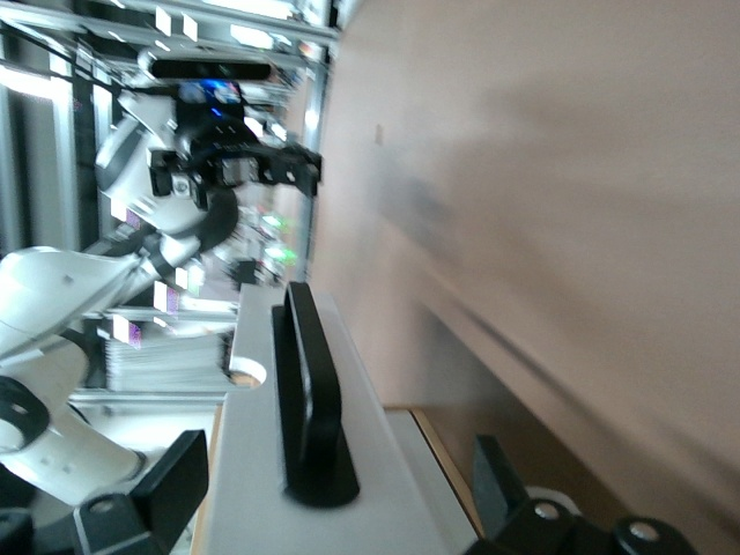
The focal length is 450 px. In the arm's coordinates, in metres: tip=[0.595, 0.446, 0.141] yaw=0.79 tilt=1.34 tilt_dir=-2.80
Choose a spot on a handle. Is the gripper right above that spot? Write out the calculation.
Handle: at (308, 394)
Where the gripper would land: (653, 433)
Gap right in the picture ≈ -0.014 m
Gap up in the picture ≈ 0.017 m
Picture right, in the arm's axes = (cos(yaw), sin(yaw)) = (cos(0.79), sin(0.79)) = (0.704, 0.710)
Picture up, in the arm's axes = (-sin(yaw), cos(yaw)) = (-0.710, 0.704)
Move = gap right × picture right + gap up × picture up = -0.014 × (0.704, 0.710) + 0.017 × (-0.710, 0.704) = (-0.022, 0.002) m
Target = tip + move = (0.595, 0.446) + (-0.022, 0.002) = (0.573, 0.448) m
Length of the move = √((-0.022)² + 0.002²) = 0.022 m
Lined up (within 0.02 m)? 0.022 ≥ 0.02, so no
